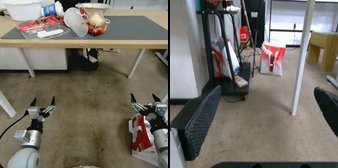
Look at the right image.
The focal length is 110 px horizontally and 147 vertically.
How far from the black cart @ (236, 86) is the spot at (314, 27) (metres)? 2.57 metres.
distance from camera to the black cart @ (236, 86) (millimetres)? 1087 millimetres.
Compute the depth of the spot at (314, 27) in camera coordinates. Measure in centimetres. 274 centimetres.
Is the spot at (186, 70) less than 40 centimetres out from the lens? Nope.
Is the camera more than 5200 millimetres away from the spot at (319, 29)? Nope.
